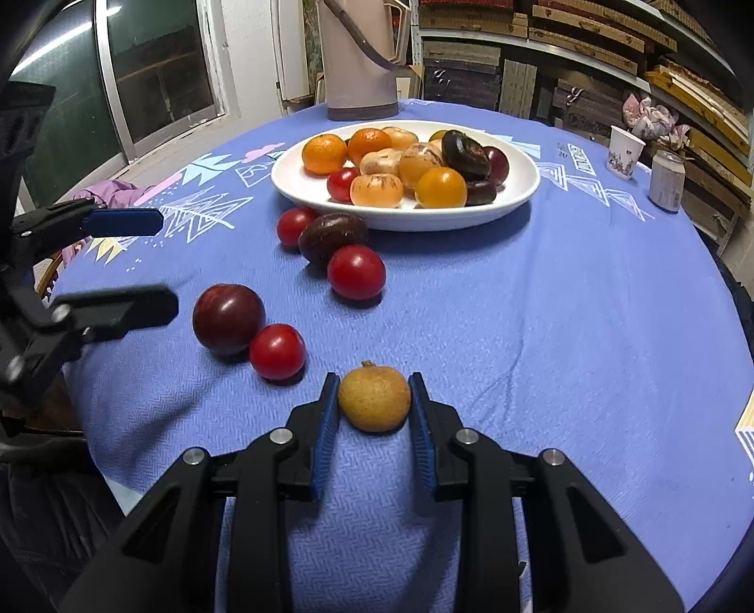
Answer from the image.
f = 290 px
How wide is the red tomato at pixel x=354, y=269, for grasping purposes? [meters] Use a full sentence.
The width of the red tomato at pixel x=354, y=269 is 0.032 m.
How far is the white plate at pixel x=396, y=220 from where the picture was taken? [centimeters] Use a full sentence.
The white plate at pixel x=396, y=220 is at a depth of 17.4 cm.
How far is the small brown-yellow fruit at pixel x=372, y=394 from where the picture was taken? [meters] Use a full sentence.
The small brown-yellow fruit at pixel x=372, y=394 lies at roughly 0.103 m from the camera.
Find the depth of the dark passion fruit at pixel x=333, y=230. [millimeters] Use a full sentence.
The dark passion fruit at pixel x=333, y=230 sits 159 mm from the camera.
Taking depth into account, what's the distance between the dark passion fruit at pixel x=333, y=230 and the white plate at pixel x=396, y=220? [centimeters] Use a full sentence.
The estimated distance from the white plate at pixel x=396, y=220 to the dark passion fruit at pixel x=333, y=230 is 4.1 cm.
